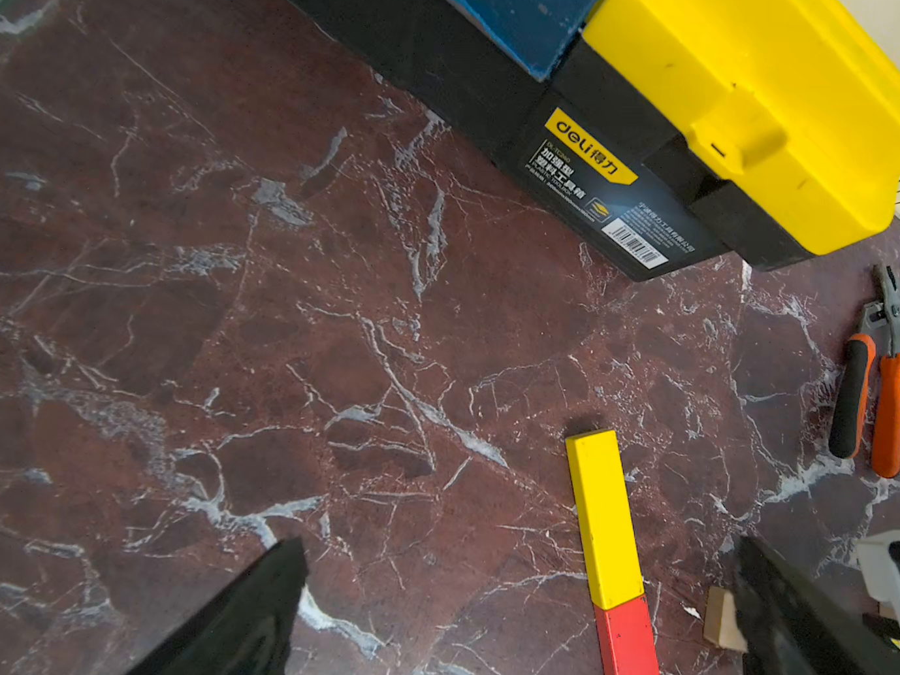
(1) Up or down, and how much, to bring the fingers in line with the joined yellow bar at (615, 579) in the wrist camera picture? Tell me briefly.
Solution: Just 16.0 cm down.
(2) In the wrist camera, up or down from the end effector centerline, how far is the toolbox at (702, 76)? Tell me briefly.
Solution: Jog 8.7 cm up.
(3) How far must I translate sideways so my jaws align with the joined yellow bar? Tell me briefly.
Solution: Close to 5.8 cm to the right.
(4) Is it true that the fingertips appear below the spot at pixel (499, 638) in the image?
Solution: No.
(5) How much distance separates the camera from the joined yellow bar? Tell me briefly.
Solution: I'd say 25.7 cm.
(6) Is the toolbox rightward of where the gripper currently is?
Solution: yes
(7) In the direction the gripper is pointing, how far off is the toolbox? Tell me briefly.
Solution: Looks like 11.4 cm.
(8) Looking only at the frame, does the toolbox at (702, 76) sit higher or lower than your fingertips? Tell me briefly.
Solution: In the frame, the toolbox at (702, 76) appears higher than the fingertips.
